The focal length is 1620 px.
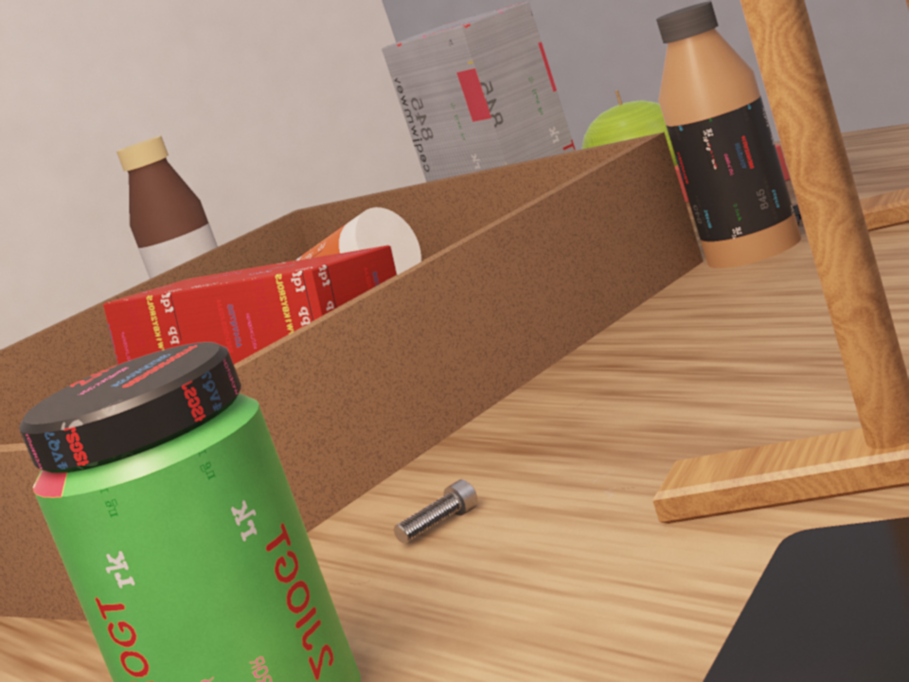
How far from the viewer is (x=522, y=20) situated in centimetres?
105.8

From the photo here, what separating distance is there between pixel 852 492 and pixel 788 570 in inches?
2.62

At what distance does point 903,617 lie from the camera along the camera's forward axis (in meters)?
0.411

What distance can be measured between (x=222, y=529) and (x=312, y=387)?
22.6 cm

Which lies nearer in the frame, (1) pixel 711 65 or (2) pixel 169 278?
(1) pixel 711 65

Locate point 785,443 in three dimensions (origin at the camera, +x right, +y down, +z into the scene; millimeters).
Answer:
(112, 35, 546)

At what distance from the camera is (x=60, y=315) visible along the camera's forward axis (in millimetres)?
1309

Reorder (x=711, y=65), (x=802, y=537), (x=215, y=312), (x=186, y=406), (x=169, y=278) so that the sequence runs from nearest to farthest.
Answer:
(x=186, y=406), (x=802, y=537), (x=215, y=312), (x=711, y=65), (x=169, y=278)

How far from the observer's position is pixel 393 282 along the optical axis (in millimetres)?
710

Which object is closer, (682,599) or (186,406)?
(186,406)

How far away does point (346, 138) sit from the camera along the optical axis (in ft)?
4.810

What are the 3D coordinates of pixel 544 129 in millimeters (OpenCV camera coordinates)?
(60, -140, 1069)

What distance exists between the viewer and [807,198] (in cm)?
49.5

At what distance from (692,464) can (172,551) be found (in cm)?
19.6

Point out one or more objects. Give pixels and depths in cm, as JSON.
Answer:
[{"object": "jar", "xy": [183, 526], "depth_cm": 44.1}]

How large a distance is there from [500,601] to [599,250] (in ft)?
1.070

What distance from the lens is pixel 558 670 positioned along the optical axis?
46.6 centimetres

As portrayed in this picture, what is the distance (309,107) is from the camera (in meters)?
1.444
